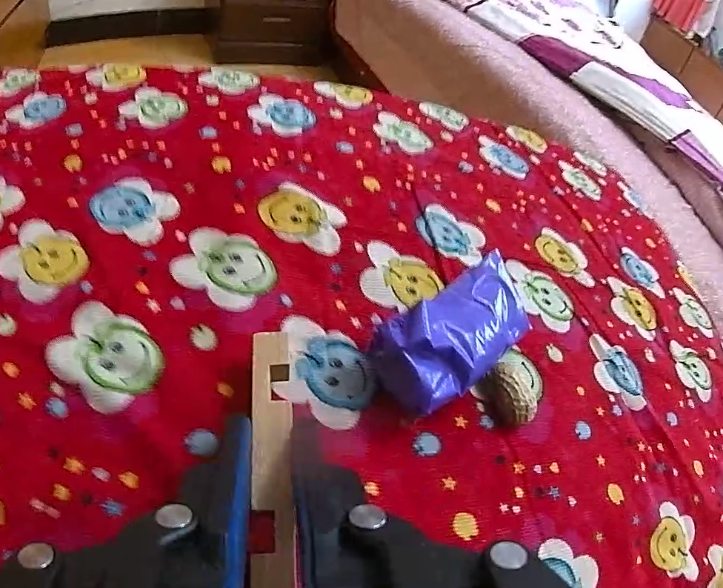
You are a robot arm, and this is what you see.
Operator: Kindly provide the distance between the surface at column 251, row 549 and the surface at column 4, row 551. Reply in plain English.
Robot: The real-world distance between the surface at column 251, row 549 and the surface at column 4, row 551 is approximately 2.8 inches.
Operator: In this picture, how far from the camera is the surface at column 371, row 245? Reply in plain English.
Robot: The range from the camera to the surface at column 371, row 245 is 7.6 inches.
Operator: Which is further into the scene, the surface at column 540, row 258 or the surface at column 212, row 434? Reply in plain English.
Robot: Of the two, the surface at column 540, row 258 and the surface at column 212, row 434, the farther is the surface at column 540, row 258.
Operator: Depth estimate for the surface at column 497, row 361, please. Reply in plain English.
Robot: Seen from the camera, the surface at column 497, row 361 lies at a depth of 6.1 inches.
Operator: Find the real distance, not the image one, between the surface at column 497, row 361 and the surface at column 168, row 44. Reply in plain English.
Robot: The surface at column 497, row 361 and the surface at column 168, row 44 sit about 71.1 inches from each other.
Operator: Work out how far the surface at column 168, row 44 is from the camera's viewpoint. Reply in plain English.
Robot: The picture puts the surface at column 168, row 44 at a depth of 57.3 inches.
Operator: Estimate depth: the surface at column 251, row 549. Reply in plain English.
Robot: The distance between the camera and the surface at column 251, row 549 comes out to 3.8 inches.
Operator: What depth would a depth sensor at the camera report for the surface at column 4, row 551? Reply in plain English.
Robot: From the viewpoint of this photo, the surface at column 4, row 551 is 3.1 inches away.
